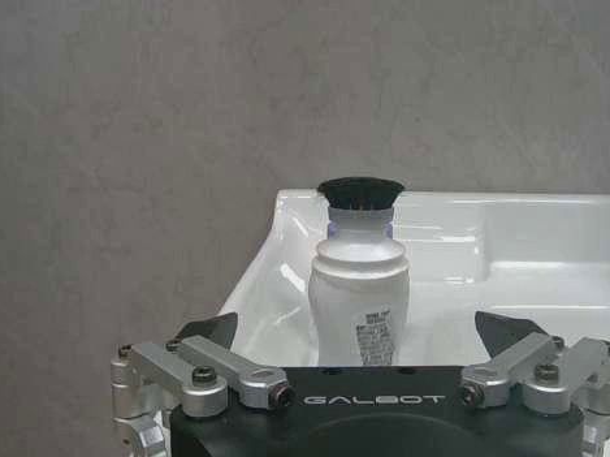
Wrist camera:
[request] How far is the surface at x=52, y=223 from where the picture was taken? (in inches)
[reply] 23.8
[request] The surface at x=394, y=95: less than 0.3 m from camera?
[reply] No.
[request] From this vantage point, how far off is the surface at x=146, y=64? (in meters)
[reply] 0.539
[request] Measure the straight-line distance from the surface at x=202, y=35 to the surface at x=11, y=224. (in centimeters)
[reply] 32.0
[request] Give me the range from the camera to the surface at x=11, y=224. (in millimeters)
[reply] 612
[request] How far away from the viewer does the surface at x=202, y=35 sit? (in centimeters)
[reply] 52.4
